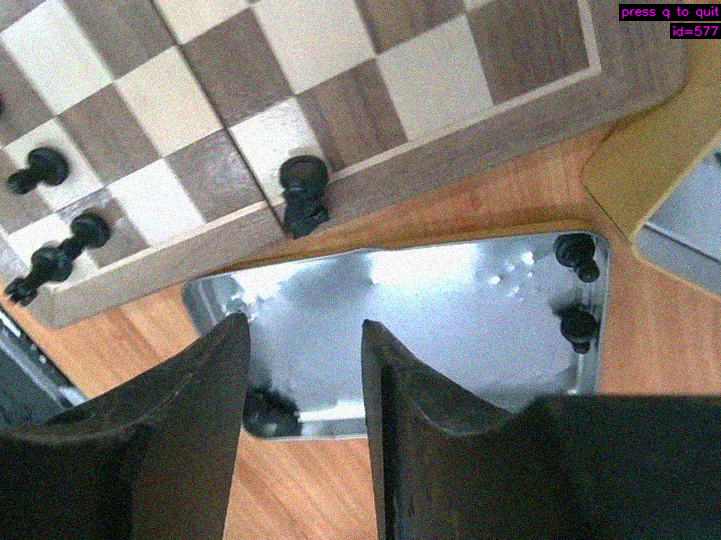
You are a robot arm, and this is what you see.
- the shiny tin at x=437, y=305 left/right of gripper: right
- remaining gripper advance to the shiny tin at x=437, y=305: 2.2 in
